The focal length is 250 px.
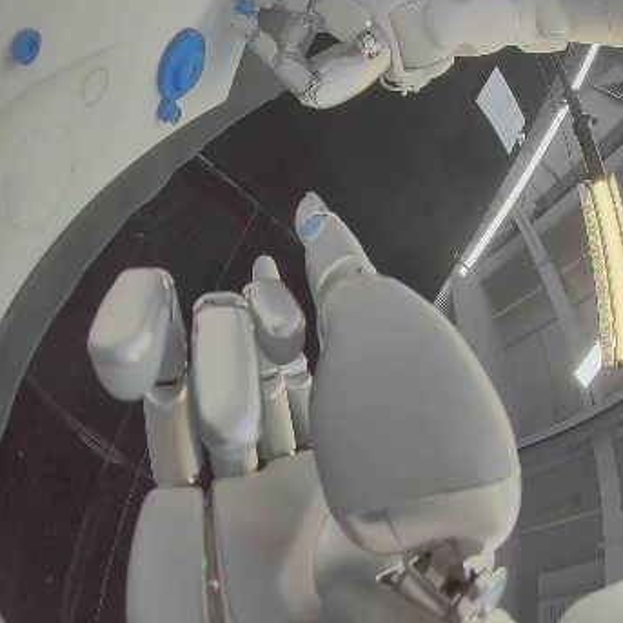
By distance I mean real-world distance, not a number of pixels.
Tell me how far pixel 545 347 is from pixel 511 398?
1.793 ft

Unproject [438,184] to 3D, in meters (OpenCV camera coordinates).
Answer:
(0.529, -0.431, 0.880)

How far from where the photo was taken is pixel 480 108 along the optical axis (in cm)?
72.9

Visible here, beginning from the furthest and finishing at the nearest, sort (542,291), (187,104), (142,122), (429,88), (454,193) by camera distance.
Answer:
(542,291) → (454,193) → (429,88) → (187,104) → (142,122)

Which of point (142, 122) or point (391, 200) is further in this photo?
point (391, 200)

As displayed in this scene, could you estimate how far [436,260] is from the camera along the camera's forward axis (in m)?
1.024

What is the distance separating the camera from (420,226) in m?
0.956

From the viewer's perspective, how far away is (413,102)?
754 millimetres

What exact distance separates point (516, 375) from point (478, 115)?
2195mm

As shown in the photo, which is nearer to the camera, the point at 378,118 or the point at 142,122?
the point at 142,122

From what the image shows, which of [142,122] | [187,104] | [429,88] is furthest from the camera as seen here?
[429,88]

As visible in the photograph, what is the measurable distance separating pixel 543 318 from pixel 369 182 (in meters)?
2.308

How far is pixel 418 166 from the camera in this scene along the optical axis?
0.855 m

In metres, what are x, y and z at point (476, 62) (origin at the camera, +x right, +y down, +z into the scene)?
(0.660, -0.832, 0.647)

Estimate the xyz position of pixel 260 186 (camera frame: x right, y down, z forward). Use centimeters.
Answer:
(-19.9, -38.0, 87.6)

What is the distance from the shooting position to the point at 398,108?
76.7 centimetres

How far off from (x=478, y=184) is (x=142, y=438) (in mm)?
1475

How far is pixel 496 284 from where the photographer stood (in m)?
2.353

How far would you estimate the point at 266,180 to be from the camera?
0.861 meters

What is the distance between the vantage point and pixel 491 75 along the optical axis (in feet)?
2.160

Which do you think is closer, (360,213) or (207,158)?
(207,158)

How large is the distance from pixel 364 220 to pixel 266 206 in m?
0.394

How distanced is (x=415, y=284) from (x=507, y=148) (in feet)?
2.333
